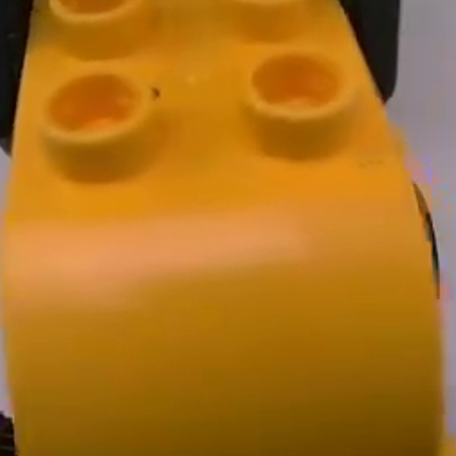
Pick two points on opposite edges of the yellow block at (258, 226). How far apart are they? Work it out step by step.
Real size ≈ 3.2 cm
Endpoints: (3, 257), (416, 208)
Size in pixels = sqrt((416 - 3)^2 + (257 - 208)^2) = 416 px
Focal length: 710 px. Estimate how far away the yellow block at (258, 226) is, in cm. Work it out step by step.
Depth = focal length * real size / size in pixels = 710 * 3.2 / 416 = 5.5 cm
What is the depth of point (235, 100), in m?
0.063
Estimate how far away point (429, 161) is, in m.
0.146
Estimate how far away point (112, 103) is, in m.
0.062
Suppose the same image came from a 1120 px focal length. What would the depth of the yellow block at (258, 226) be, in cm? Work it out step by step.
Depth = focal length * real size / size in pixels = 1120 * 3.2 / 416 = 8.6 cm
